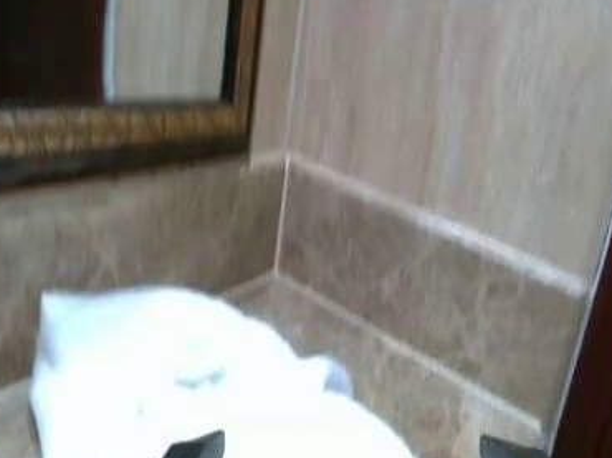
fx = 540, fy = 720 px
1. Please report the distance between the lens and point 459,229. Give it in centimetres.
55.2 cm
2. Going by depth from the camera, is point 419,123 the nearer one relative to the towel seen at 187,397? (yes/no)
no
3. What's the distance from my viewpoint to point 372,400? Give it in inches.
20.1 in
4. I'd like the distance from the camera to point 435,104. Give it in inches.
21.9 in
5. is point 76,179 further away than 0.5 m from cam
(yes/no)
no
